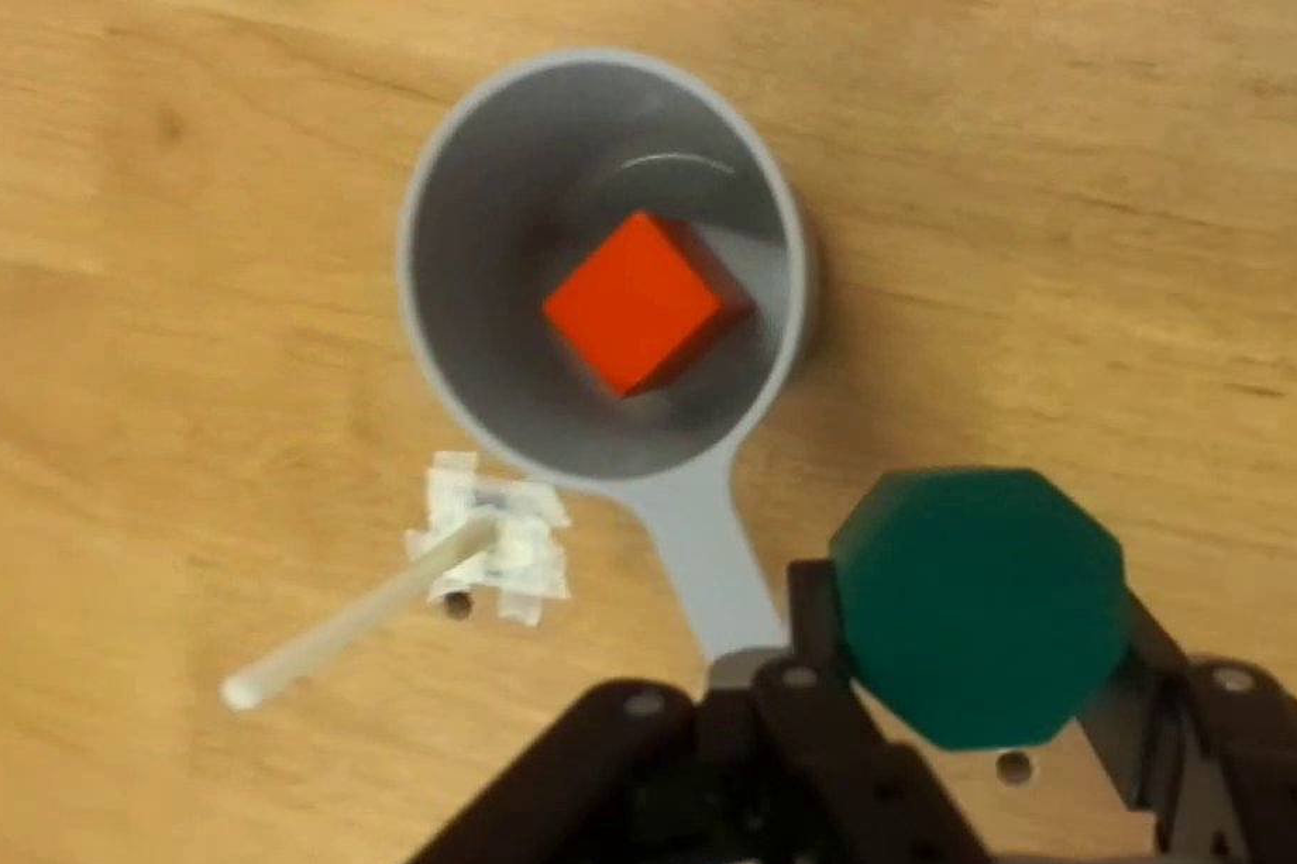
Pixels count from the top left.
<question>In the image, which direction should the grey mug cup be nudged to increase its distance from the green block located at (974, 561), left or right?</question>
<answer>Left.</answer>
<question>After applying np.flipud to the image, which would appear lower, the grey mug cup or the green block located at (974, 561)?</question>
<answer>The grey mug cup.</answer>
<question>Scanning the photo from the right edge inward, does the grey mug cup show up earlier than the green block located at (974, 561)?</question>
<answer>No.</answer>
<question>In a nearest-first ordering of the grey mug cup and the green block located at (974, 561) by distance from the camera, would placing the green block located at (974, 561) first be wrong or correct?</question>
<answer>Correct.</answer>
